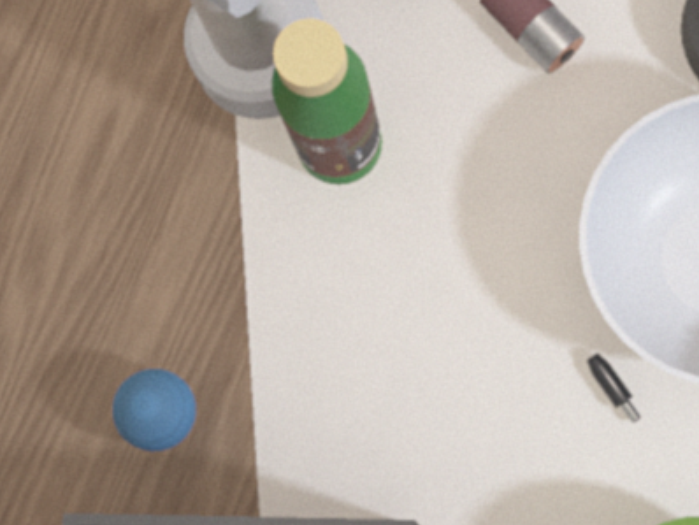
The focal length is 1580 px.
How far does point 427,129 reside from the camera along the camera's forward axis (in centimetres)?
79.7

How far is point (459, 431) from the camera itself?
763 millimetres

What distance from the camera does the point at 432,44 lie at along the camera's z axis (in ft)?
2.645

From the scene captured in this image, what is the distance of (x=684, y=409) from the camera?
75.5 cm

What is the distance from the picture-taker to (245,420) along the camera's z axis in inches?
30.47

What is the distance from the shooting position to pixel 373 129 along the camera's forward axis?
2.463 feet

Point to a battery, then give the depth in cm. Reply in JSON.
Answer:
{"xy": [531, 20], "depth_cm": 77.7}

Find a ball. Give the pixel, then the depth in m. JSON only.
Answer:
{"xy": [153, 409], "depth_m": 0.739}

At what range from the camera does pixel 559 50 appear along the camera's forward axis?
0.773m
